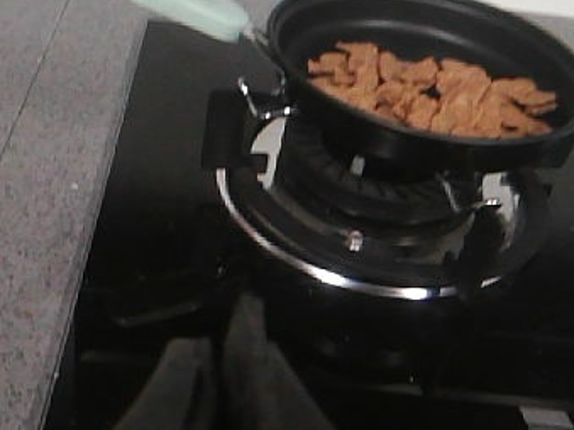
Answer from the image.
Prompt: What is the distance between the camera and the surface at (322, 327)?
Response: By my estimate, the surface at (322, 327) is 38.5 cm from the camera.

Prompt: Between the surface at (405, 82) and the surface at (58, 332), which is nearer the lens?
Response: Depth-wise, of the surface at (58, 332) and the surface at (405, 82), the nearer is the surface at (58, 332).

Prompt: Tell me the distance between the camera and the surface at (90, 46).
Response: In this image, the depth of the surface at (90, 46) is roughly 55.4 cm.

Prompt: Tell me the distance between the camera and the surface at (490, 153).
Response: Measured from the camera, the surface at (490, 153) is 36.9 cm away.

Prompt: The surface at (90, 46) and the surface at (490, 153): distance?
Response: The real-world distance between the surface at (90, 46) and the surface at (490, 153) is approximately 30.2 cm.

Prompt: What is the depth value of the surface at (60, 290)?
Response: The estimated depth of the surface at (60, 290) from the camera is 38.2 cm.

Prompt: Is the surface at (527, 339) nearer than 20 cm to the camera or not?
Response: no

